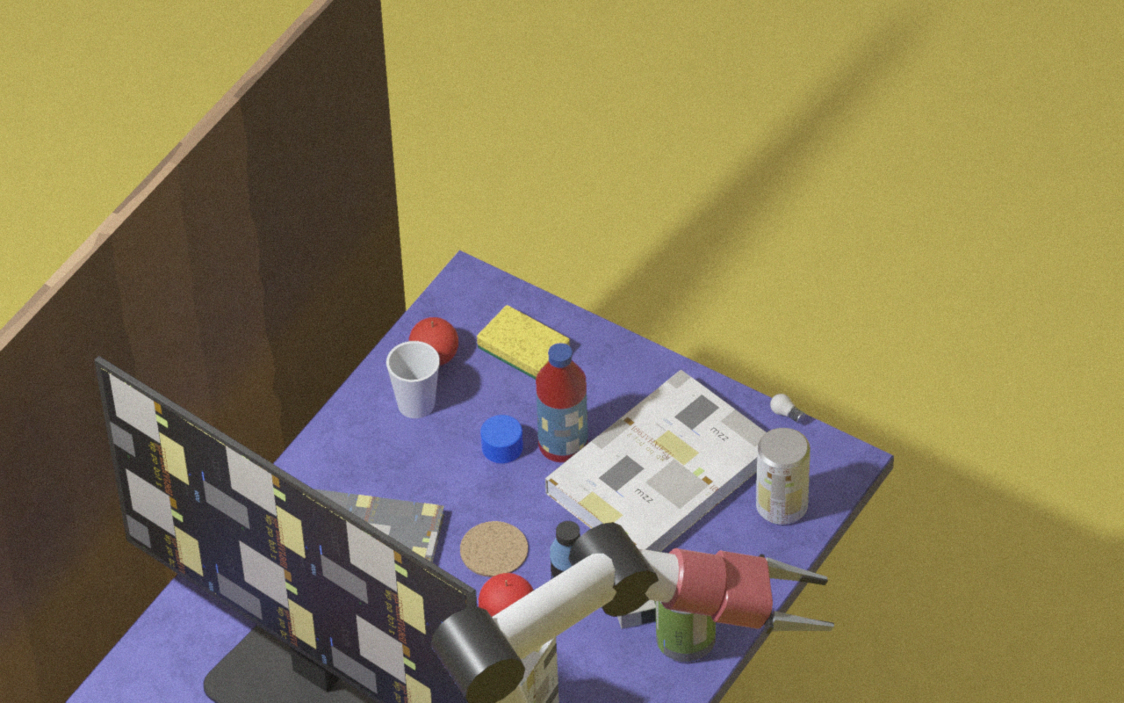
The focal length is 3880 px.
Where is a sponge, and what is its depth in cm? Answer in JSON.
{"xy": [519, 341], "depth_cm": 510.4}
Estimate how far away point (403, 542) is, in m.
4.904
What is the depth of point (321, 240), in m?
5.118
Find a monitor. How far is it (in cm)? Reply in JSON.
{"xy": [277, 563], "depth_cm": 460.1}
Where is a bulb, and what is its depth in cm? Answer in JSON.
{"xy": [786, 408], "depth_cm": 502.6}
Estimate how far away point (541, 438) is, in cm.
499.0
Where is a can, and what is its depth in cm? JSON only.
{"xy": [782, 475], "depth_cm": 484.9}
